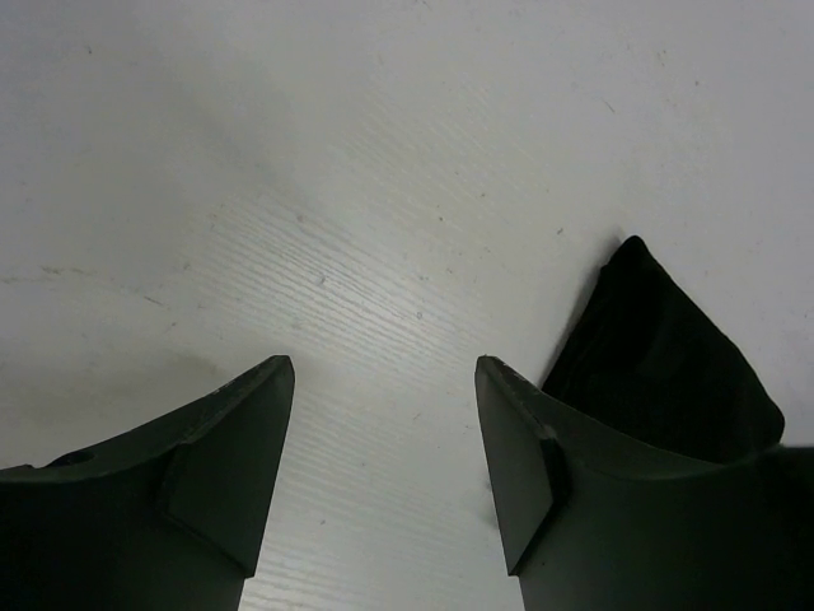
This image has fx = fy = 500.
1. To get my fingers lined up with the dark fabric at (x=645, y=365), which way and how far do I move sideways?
Right: 14.9 cm.
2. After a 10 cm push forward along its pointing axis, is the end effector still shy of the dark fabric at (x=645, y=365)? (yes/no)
No.
